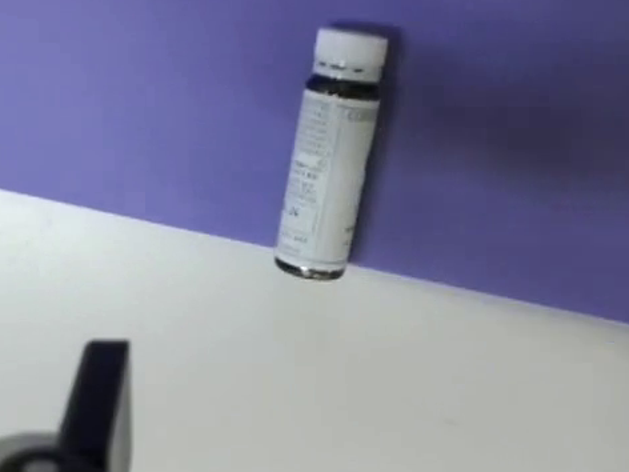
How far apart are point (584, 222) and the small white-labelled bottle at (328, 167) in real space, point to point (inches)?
approx. 3.8 inches

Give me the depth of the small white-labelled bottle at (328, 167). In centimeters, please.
approx. 31.5 centimeters

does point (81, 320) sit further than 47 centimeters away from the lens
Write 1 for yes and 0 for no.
0

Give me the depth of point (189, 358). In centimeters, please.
approx. 35.0 centimeters

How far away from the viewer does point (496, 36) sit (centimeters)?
approx. 32.8 centimeters

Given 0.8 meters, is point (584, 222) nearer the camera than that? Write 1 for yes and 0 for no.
1

